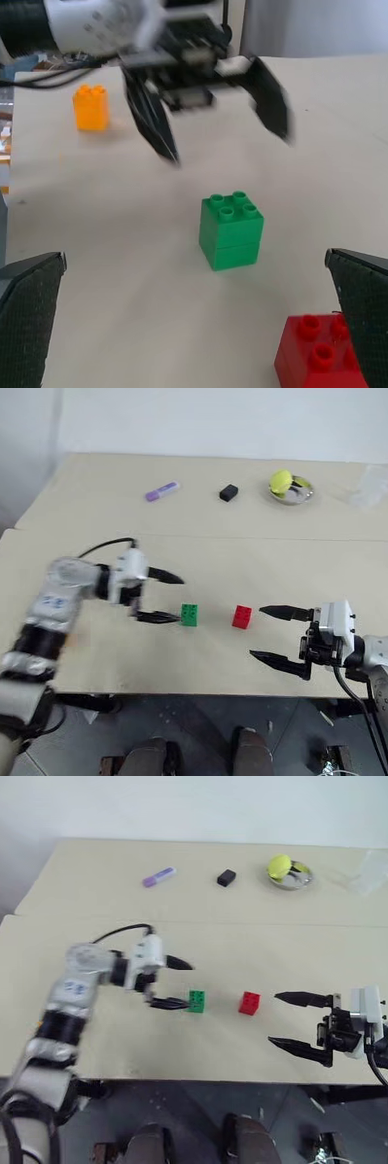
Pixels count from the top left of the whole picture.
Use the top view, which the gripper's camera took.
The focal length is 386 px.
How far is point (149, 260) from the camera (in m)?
0.257
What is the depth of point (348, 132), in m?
0.433
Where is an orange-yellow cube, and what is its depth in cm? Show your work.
Position in the image: (90, 107)
Edge pixels: (88, 85), (94, 132)
Span in the image = √((94 - 88)² + (132 - 85)²) = 47 px
Physical span ≈ 4.9 cm
Distance from the camera = focal length · physical span / span in the image = 386 · 4.9 / 47 = 40.2 cm
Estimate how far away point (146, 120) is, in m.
0.258
